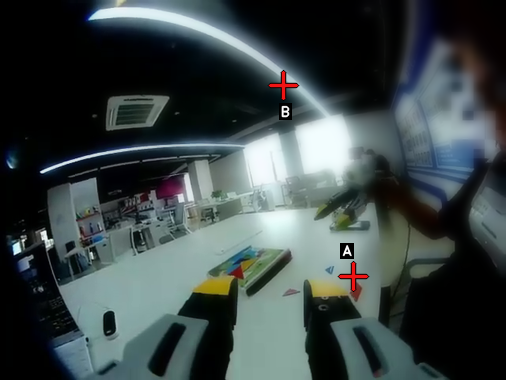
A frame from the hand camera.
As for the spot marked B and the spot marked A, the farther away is the spot marked B.
